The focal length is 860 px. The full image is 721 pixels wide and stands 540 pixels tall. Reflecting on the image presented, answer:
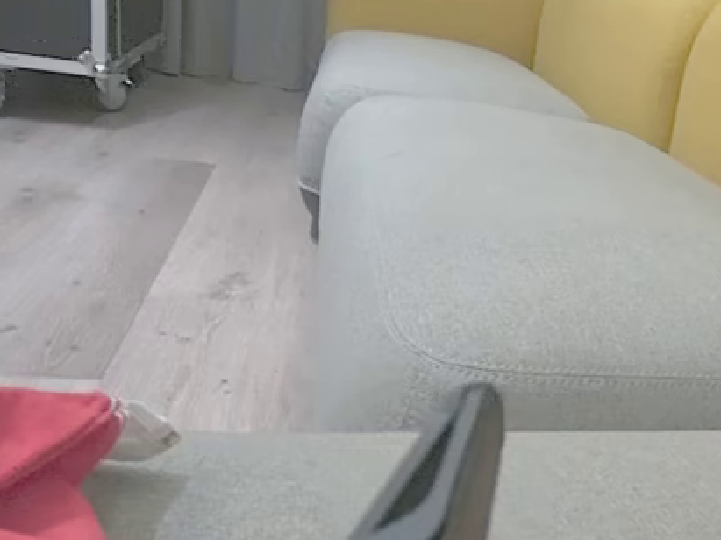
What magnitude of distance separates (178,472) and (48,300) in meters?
1.14

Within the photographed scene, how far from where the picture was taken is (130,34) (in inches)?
107.58

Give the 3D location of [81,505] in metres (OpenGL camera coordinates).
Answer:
(-0.077, -0.069, -0.281)

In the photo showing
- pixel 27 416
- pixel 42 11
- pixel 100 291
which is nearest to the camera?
pixel 27 416

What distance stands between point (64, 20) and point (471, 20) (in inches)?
40.45

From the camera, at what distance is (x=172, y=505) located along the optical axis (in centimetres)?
33.4

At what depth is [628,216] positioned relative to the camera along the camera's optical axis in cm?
83.6

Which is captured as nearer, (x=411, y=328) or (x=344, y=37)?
(x=411, y=328)

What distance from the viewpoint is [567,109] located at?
5.812 feet

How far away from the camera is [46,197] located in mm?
1908

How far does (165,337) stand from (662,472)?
3.482 ft

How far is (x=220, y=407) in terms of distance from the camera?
1.17 m

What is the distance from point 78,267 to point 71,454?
1326 mm

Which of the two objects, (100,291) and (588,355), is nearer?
(588,355)

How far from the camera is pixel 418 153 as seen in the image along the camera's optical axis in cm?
106.3

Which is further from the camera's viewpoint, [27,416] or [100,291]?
[100,291]

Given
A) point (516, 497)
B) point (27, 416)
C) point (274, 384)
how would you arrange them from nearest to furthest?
1. point (27, 416)
2. point (516, 497)
3. point (274, 384)

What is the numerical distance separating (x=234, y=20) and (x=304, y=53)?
25.0 cm

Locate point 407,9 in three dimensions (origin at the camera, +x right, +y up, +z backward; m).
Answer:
(0.146, 0.759, -2.667)

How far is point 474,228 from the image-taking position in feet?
2.55

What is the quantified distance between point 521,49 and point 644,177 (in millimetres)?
1676

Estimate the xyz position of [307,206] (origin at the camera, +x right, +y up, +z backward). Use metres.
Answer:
(-0.090, 0.123, -1.831)

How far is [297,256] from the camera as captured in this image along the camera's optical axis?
1708 millimetres
